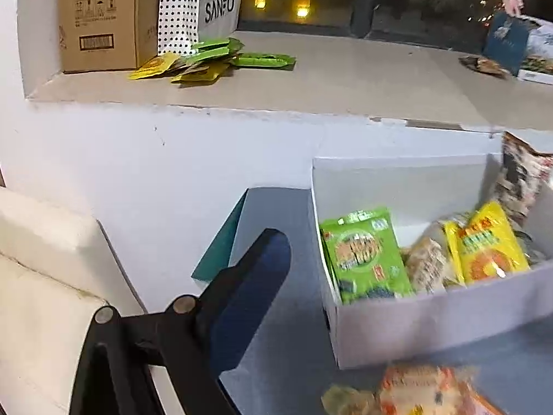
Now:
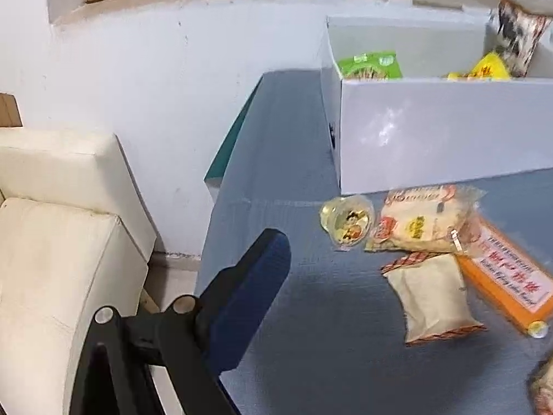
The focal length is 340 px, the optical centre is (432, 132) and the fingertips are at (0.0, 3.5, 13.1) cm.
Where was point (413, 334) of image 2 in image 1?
out of view
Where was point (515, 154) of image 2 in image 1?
[511, 318]
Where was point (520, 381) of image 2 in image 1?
out of view
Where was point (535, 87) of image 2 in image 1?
[533, 275]
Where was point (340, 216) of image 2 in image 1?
[342, 404]
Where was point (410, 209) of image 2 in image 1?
[408, 396]
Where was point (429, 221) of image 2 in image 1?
[428, 412]
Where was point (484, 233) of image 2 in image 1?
[478, 409]
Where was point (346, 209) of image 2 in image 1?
[347, 404]
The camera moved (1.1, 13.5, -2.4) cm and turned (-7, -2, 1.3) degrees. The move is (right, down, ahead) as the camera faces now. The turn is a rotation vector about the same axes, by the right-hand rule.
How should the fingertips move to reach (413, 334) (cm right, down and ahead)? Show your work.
Same point in image 1: out of view, so can't triangulate
Depth by eye ≈ 20.0 cm
Right of the camera ≈ -1.3 cm
Down from the camera ≈ 13.6 cm
Offset = (right, down, depth) - fingertips = (-1.3, 13.6, 20.0) - (0.0, 3.5, 13.1) = (-1.3, 10.1, 6.9) cm
Would closing now pinch that exact spot? no
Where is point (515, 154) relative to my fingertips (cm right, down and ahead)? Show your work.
Same point in image 1: (511, 318)
Lens distortion: too large to triangulate
Depth by eye ≈ 36.4 cm
Right of the camera ≈ 9.1 cm
Down from the camera ≈ 2.4 cm
Offset = (right, down, depth) - fingertips = (9.1, 2.4, 36.4) - (0.0, 3.5, 13.1) = (9.1, -1.1, 23.3) cm
Would closing now pinch that exact spot? no
